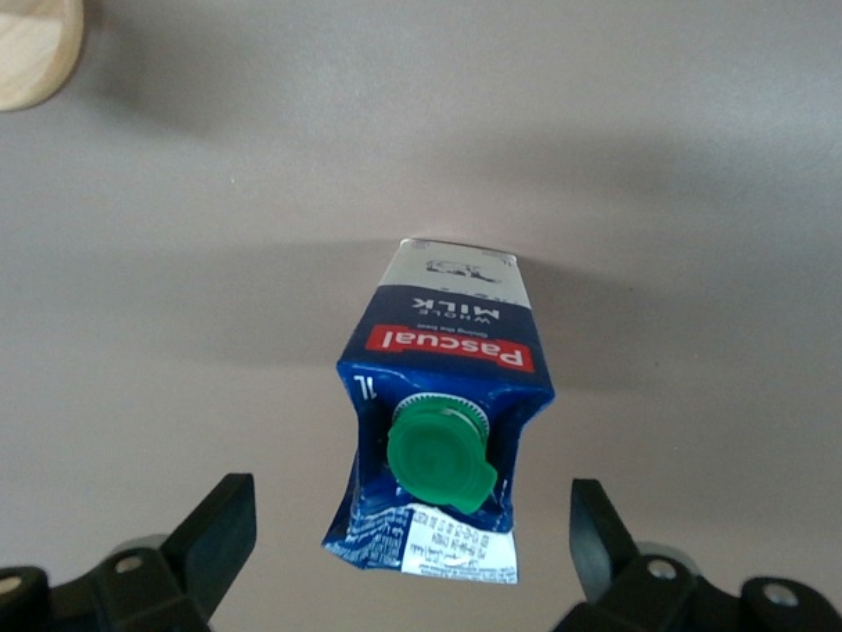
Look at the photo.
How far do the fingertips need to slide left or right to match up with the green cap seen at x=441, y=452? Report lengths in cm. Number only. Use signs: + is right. 0.8
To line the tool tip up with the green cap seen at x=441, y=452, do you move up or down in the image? up
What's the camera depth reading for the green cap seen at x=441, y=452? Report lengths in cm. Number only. 16.2
